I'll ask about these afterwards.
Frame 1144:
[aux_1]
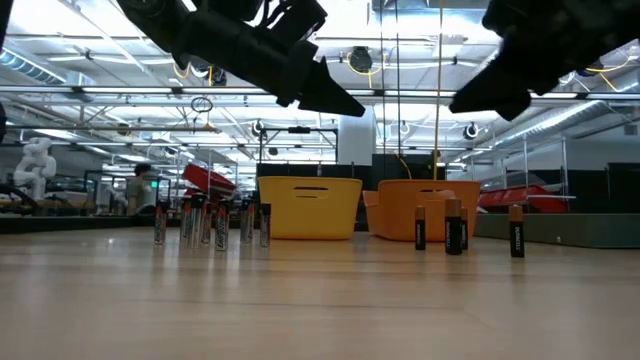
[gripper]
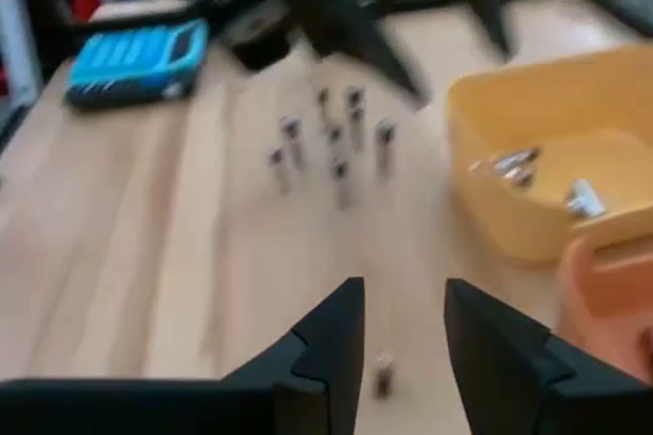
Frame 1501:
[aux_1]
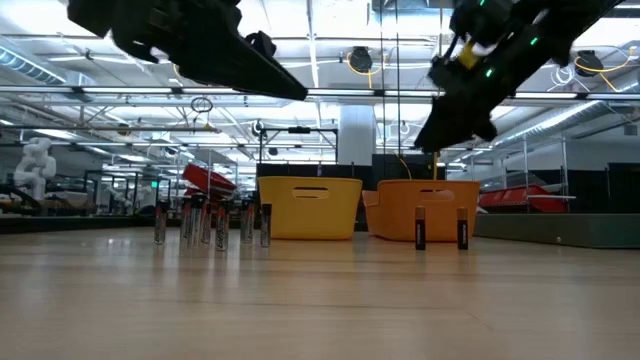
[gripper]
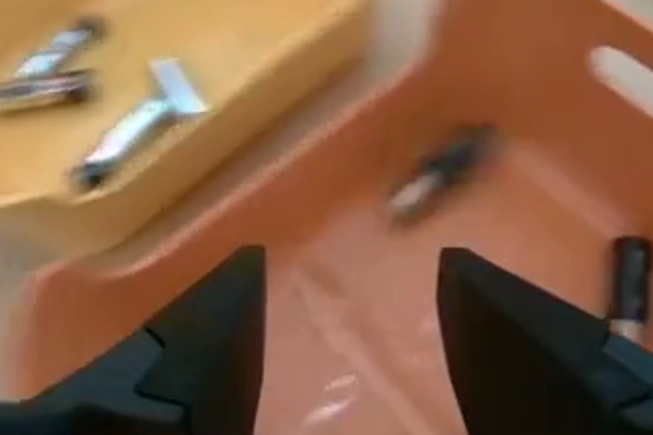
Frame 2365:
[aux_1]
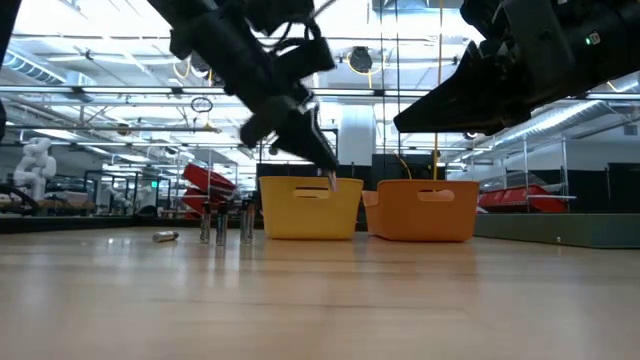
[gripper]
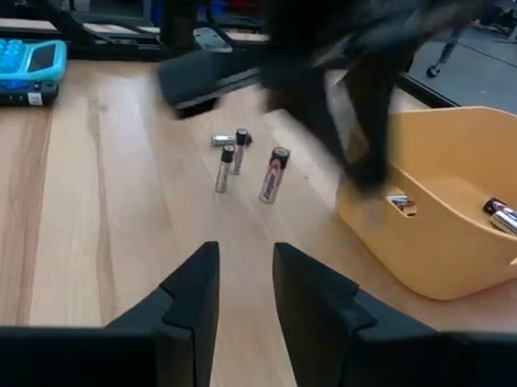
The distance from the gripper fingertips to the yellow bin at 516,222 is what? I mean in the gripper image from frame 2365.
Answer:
Something like 32.3 centimetres.
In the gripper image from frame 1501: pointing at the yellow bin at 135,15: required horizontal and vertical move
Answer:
Shift it 8.8 centimetres left and 0.9 centimetres up.
